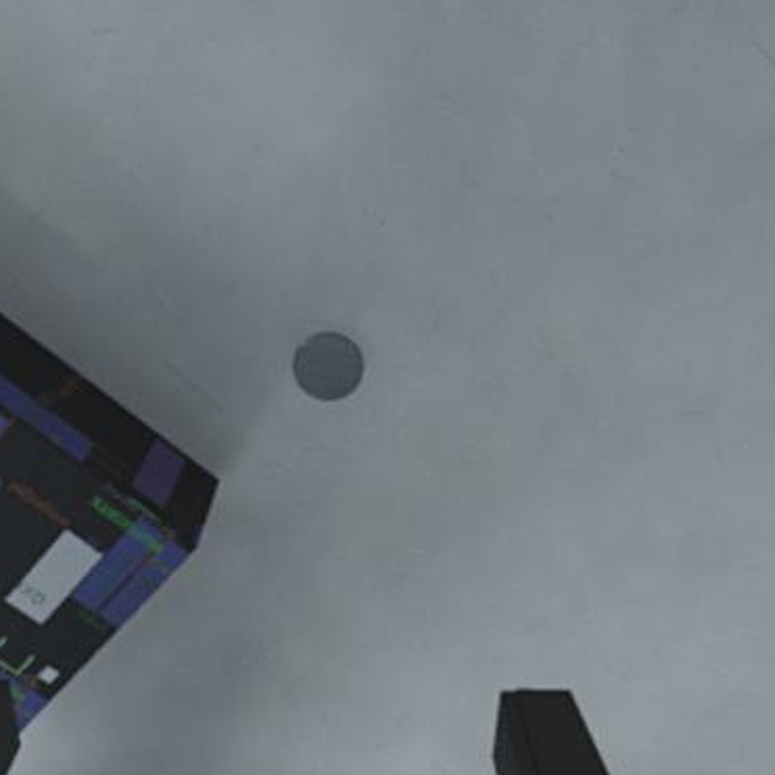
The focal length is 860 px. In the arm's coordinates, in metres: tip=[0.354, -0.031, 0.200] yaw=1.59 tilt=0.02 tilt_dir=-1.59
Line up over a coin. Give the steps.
Coin: at (329, 366)
Spot straight below the gripper: (310, 378)
Offset right in the image: about 0.005 m
Offset up in the image: about 0.004 m
Image right, in the arm's axes = (cos(yaw), sin(yaw)) = (cos(1.59), sin(1.59)) = (-0.019, 1.000)
Image up, in the arm's axes = (-sin(yaw), cos(yaw)) = (-1.000, -0.019)
Move = offset right * image right + offset up * image up = 0.005 * (-0.019, 1.000) + 0.004 * (-1.000, -0.019) = (-0.004, 0.005) m
Target = tip + move = (0.354, -0.031) + (-0.004, 0.005) = (0.350, -0.026) m
Length of the move = sqrt((-0.004)^2 + 0.005^2) = 0.006 m
Lined up before moving (within 0.02 m)? 0.006 < 0.02, so yes
